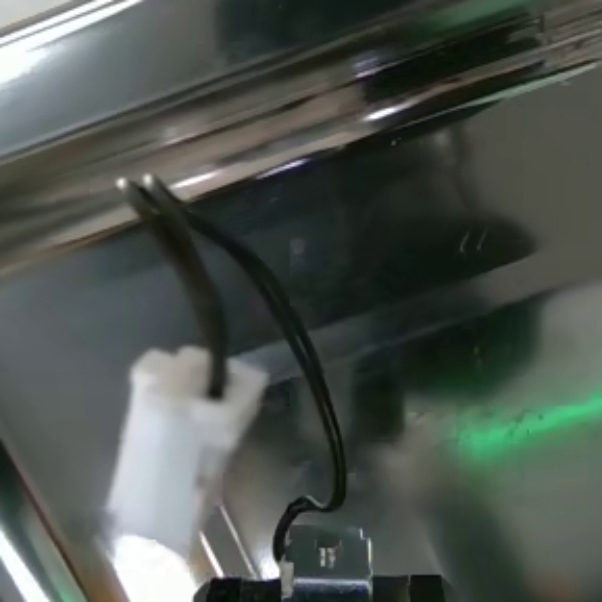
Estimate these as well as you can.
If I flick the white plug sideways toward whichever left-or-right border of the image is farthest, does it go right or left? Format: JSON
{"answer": "right"}
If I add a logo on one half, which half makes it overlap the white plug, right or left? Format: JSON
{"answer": "left"}
